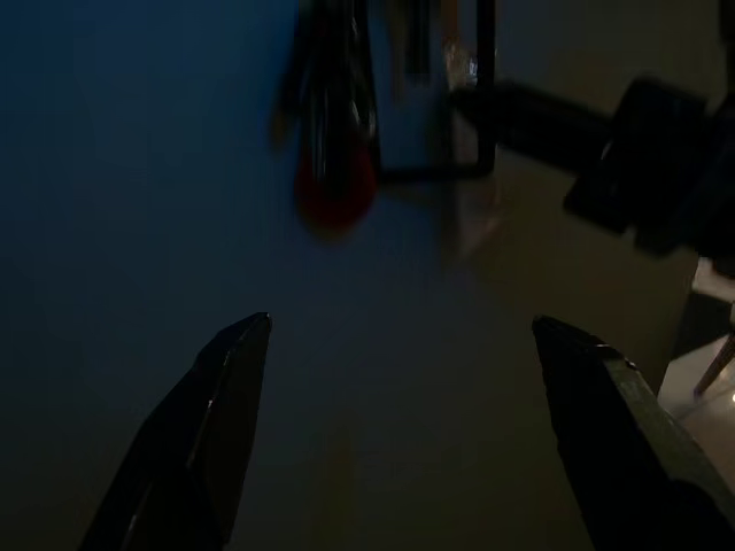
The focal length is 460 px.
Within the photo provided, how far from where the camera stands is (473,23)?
0.885 ft

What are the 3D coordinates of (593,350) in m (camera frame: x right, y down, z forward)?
(0.041, 0.014, 0.084)

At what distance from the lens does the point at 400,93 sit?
0.26 m

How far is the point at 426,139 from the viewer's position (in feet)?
0.92

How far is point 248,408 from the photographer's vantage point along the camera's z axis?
0.09 metres

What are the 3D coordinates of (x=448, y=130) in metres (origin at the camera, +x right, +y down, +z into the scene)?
(0.050, -0.090, 0.282)

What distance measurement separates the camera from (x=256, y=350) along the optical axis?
3.94 inches

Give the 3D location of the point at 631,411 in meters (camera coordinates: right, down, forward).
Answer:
(0.041, 0.021, 0.071)

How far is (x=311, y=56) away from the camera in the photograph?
0.764 feet

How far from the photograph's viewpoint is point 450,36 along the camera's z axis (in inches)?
10.44

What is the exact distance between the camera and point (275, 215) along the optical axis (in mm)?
266

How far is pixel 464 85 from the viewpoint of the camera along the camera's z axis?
266mm

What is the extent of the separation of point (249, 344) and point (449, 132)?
22.7cm

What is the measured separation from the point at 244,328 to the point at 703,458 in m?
0.08
